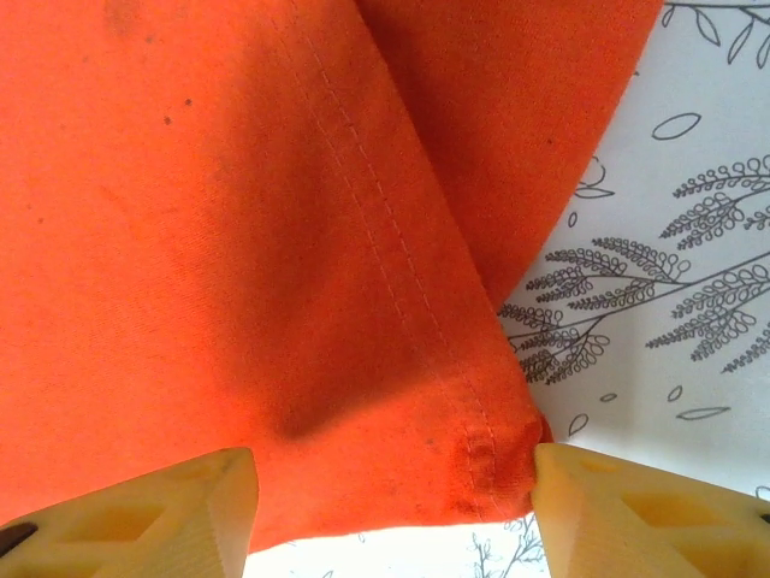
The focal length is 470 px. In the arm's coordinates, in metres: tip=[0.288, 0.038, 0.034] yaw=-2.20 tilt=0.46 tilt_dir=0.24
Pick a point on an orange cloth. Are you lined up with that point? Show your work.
Orange cloth: at (277, 207)
Spot straight below the gripper: (415, 438)
Error right in the picture: about -0.028 m
Error up in the picture: about 0.052 m
Picture right, in the arm's axes = (cos(yaw), sin(yaw)) = (cos(-2.20), sin(-2.20)) = (-0.589, -0.808)
Picture up, in the arm's axes = (-sin(yaw), cos(yaw)) = (0.808, -0.589)
Move = error right * picture right + error up * picture up = -0.028 * (-0.589, -0.808) + 0.052 * (0.808, -0.589) = (0.059, -0.008) m
New position = tip + move = (0.288, 0.038) + (0.059, -0.008) = (0.347, 0.030) m
Length of the move = sqrt(0.059^2 + (-0.008)^2) = 0.060 m
Lined up (within 0.02 m)? 0.060 >= 0.02, so no
